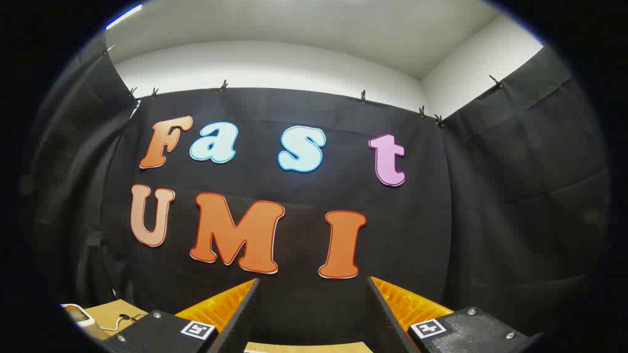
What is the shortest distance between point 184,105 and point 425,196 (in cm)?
159.6

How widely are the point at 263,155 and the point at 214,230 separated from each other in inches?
17.07

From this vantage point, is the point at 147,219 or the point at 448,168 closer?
the point at 147,219

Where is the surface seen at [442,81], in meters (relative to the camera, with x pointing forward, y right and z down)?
(1.962, 1.620, -1.472)

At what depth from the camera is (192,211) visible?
72.8 cm

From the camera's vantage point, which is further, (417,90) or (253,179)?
(417,90)

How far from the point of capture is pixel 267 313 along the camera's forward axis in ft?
1.914

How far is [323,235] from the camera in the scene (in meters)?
0.754

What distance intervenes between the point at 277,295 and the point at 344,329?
1.072 ft

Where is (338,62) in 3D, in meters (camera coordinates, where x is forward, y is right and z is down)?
(2.215, 0.297, -1.699)

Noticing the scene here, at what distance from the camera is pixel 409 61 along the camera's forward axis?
7.224 ft

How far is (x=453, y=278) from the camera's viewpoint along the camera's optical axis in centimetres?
66.1

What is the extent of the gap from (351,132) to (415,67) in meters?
2.347

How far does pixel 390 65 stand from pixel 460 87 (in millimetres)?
1150

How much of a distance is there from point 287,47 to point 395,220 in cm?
271.0

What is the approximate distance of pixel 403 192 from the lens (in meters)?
0.905

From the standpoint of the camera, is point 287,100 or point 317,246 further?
point 287,100

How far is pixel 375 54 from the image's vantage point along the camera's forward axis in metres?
2.263

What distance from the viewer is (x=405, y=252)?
0.756 meters

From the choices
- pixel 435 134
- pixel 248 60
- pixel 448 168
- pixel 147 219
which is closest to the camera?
pixel 147 219

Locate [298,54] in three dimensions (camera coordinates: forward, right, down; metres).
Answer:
(2.149, -0.200, -1.808)

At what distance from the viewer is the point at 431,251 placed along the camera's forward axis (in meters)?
0.763

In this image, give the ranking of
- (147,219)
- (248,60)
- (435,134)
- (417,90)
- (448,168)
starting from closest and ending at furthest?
1. (147,219)
2. (448,168)
3. (435,134)
4. (248,60)
5. (417,90)
